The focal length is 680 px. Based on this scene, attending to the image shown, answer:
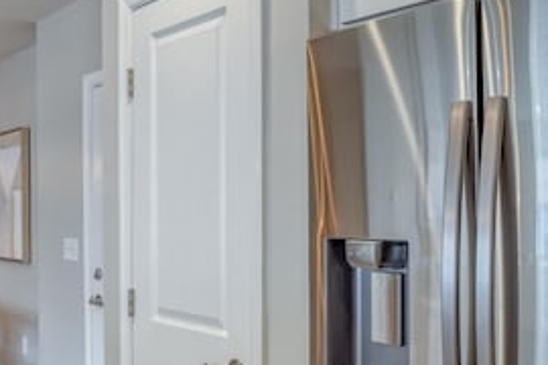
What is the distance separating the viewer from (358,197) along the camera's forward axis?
1562 millimetres

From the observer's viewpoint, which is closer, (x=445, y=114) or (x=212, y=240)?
(x=445, y=114)

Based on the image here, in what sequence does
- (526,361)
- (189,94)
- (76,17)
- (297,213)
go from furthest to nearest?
(76,17) → (189,94) → (297,213) → (526,361)

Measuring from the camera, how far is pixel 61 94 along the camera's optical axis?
3.82 m

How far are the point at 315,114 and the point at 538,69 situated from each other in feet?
1.72

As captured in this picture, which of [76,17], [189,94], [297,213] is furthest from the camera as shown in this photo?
[76,17]

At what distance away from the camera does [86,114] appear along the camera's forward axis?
142 inches

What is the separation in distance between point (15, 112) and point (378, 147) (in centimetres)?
390

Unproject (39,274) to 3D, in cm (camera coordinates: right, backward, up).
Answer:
(-146, -402, -57)

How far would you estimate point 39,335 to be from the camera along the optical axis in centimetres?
420

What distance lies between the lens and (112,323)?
2.33m

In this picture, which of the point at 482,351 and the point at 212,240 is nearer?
the point at 482,351

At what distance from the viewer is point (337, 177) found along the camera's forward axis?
5.27 feet

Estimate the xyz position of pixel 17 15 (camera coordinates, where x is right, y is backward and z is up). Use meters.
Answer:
(-1.52, -3.87, 0.99)

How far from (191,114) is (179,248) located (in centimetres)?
41

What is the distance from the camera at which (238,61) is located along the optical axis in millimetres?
1891

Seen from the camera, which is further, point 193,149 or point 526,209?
point 193,149

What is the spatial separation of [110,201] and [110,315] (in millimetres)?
406

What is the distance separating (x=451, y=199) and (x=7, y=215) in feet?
13.4

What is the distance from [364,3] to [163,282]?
3.41 ft

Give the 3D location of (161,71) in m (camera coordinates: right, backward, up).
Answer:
(-0.37, -2.17, 0.36)

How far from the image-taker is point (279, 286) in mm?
1769

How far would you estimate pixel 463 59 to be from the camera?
55.1 inches
